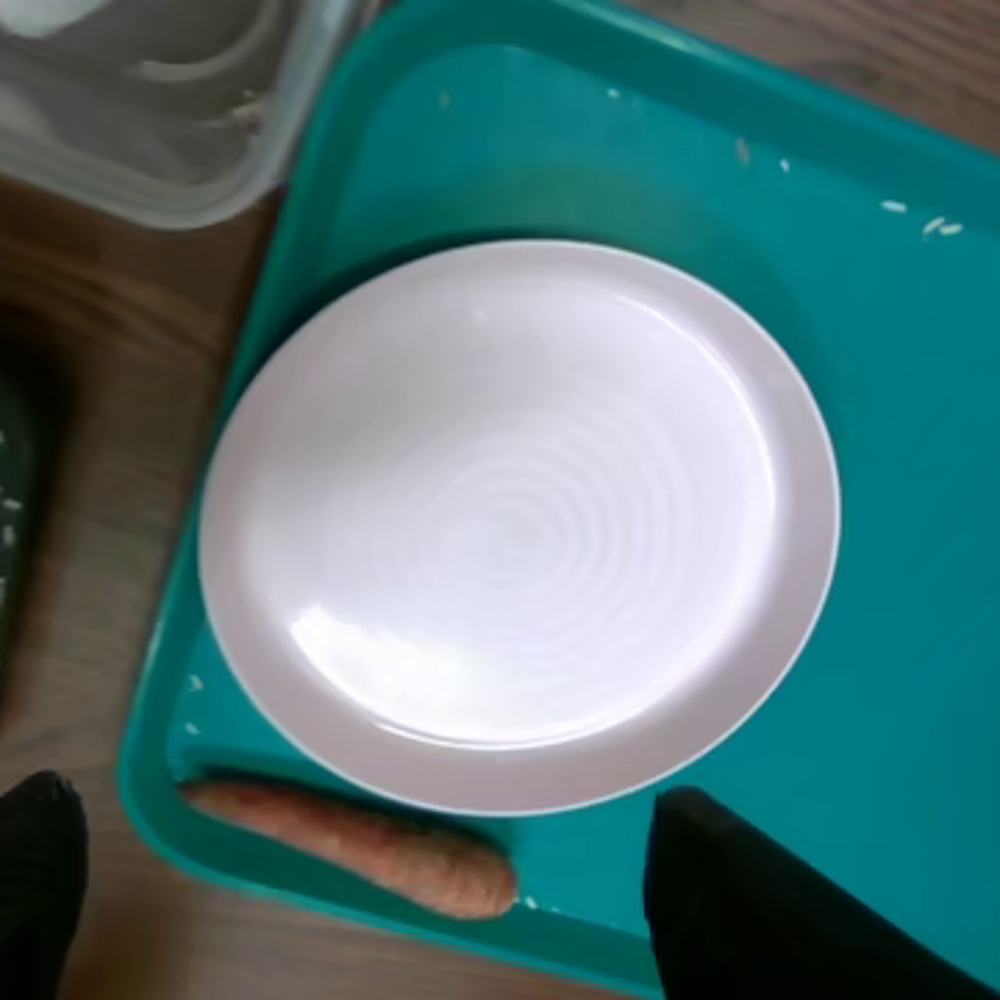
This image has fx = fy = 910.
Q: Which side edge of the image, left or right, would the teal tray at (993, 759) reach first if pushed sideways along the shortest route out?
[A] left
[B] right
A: [B]
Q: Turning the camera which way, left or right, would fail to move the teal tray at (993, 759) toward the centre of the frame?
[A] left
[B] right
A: [A]
